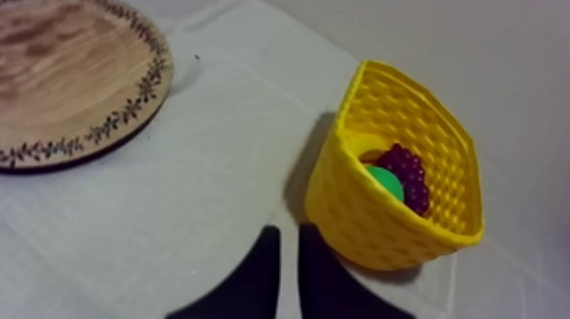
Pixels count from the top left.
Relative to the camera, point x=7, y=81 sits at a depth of 28.2cm.
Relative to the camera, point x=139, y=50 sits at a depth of 38.4cm.
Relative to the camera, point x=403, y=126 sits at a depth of 45.3cm.
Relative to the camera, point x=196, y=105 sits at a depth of 38.3cm.
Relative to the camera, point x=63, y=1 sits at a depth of 38.2cm.
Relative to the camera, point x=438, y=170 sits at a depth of 43.1cm.
